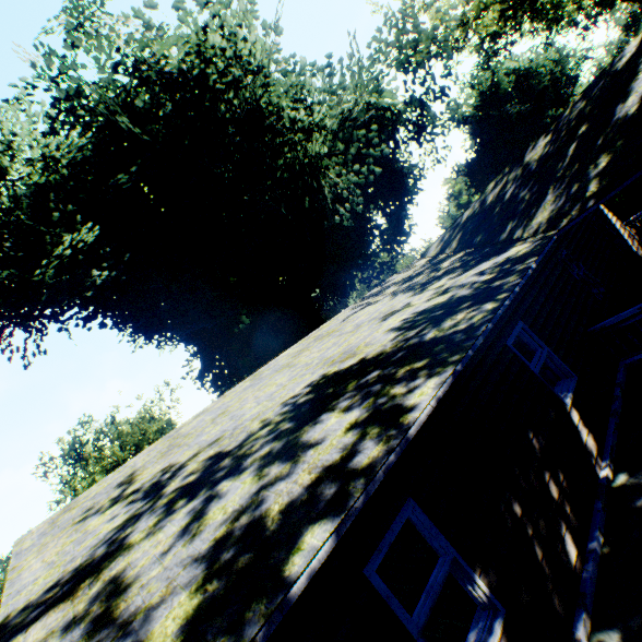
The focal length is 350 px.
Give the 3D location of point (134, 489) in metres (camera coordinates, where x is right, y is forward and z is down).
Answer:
(-2.97, 5.57, 2.69)

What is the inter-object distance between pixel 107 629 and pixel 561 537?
558cm

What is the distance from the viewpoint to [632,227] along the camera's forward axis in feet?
60.2

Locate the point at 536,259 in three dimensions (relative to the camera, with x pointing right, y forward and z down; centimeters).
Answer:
(392, 639, -112)

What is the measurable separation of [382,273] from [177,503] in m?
19.4

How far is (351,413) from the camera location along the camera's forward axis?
4129 millimetres

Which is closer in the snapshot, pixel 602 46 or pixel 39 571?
pixel 39 571

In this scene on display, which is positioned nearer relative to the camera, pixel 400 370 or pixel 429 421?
pixel 400 370

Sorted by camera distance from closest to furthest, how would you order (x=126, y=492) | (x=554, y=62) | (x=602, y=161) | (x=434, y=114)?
(x=126, y=492) → (x=602, y=161) → (x=434, y=114) → (x=554, y=62)

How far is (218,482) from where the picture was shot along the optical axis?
13.8 feet

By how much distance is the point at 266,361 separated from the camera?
23.3 m

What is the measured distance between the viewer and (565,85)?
73231mm

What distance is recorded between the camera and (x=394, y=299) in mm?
9587

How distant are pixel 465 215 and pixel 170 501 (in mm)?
13448

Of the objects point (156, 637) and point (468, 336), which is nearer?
point (156, 637)

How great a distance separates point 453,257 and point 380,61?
516 inches

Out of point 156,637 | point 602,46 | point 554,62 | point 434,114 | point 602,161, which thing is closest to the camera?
point 156,637

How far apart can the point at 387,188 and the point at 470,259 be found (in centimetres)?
1460

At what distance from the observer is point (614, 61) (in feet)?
31.6

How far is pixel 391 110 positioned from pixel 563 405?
62.3ft

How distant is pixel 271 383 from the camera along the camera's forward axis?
7663mm

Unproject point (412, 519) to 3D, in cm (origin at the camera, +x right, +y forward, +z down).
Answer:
(246, 957, 535)

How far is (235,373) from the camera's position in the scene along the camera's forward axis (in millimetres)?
24610
